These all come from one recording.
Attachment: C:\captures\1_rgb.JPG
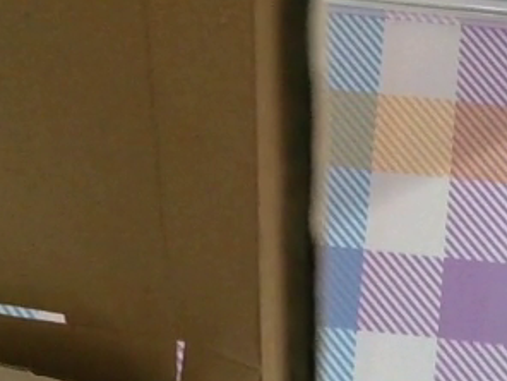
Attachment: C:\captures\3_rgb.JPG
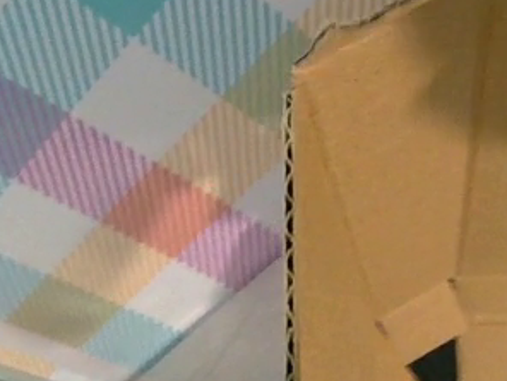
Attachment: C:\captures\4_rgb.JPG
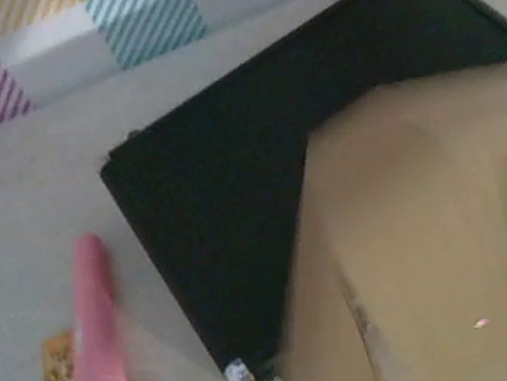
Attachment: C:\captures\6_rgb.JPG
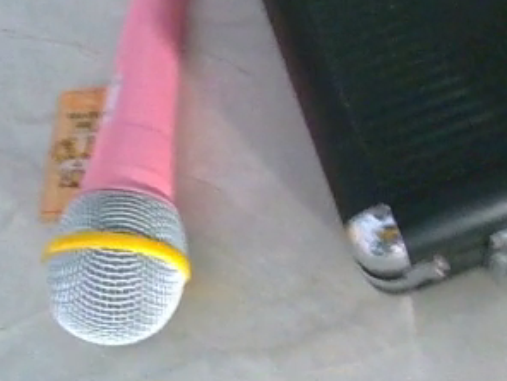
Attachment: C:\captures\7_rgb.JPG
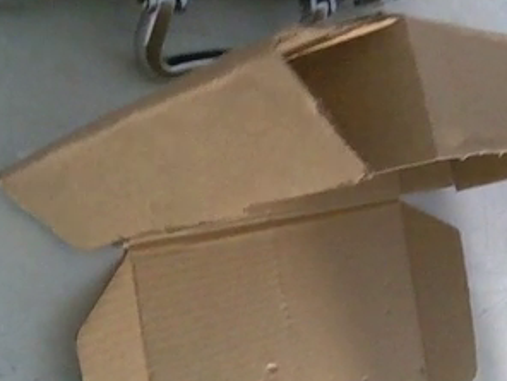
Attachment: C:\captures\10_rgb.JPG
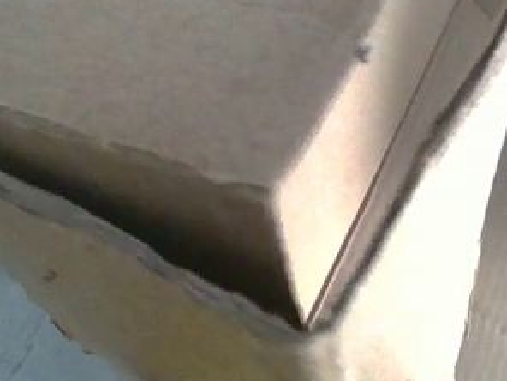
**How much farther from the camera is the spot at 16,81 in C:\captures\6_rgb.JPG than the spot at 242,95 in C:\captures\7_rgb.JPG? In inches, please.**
7

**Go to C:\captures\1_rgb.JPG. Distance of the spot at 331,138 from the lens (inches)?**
30

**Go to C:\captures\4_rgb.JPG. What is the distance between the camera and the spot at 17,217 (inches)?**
22

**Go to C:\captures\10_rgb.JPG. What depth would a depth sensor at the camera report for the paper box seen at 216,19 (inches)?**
2

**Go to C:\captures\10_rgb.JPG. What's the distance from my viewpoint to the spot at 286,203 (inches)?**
2

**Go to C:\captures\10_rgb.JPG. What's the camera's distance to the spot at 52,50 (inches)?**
2

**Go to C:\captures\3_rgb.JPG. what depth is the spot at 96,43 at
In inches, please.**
20

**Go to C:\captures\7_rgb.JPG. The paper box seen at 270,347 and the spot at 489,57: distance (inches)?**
7

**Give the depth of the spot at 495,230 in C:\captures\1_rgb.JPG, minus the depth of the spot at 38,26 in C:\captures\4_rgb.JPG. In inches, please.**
7

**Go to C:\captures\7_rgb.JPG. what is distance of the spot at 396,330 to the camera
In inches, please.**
15

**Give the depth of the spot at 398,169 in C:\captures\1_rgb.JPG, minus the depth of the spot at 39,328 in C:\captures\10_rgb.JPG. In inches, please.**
23

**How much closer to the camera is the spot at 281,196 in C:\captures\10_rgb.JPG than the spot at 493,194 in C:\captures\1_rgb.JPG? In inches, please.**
27

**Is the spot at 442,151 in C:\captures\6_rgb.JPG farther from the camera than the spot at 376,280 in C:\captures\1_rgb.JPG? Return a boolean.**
false

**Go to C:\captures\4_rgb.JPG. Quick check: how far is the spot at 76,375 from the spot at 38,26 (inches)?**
11

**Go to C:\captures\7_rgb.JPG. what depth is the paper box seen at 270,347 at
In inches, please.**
12

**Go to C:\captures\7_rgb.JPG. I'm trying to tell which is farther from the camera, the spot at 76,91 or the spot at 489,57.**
spot at 76,91

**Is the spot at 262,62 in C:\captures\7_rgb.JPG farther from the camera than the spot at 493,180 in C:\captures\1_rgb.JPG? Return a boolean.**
false

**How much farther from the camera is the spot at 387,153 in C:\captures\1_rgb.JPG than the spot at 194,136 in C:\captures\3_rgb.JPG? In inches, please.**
7

